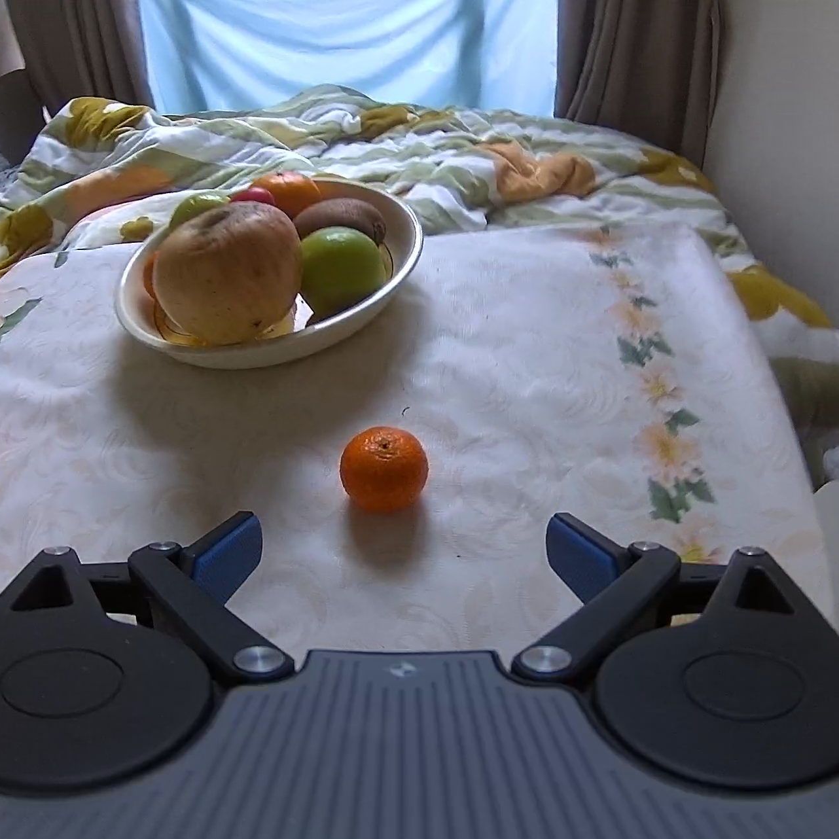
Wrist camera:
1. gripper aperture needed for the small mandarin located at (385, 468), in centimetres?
3.5 cm
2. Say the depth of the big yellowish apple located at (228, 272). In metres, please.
0.186 m
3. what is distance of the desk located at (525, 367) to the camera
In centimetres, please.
24.9 cm
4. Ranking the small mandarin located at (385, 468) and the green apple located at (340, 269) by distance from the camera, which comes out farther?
The green apple
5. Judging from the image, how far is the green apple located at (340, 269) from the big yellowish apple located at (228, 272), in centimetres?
6.7 cm
